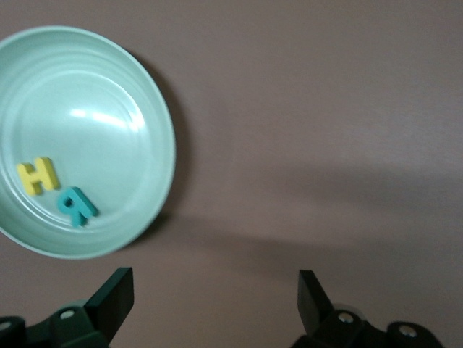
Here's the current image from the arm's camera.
To make the centring error on the teal toy letter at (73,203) worse, should the camera be rotated right or left?
right
Suppose the photo fades out column by column, beginning on the right. Is the teal toy letter gone before the middle of the picture?
no
